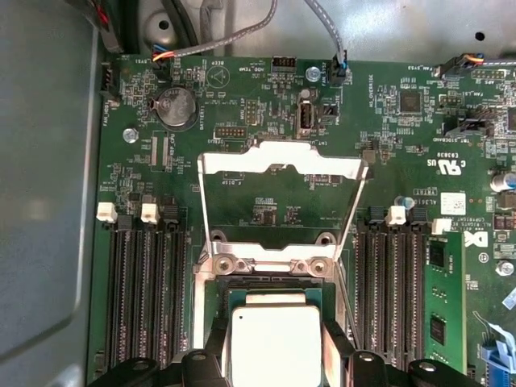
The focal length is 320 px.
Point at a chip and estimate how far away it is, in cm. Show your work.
Position in the image: (409, 98)
Endpoints: (410, 90), (410, 112)
Span in the image = 112 − 90 = 22 px
Physical span ≈ 1.2 cm
Distance from the camera = focal length × physical span / span in the image = 320 × 1.2 / 22 = 17.5 cm
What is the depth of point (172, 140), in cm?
16.6
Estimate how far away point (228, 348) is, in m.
0.138
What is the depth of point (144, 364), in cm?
9.8
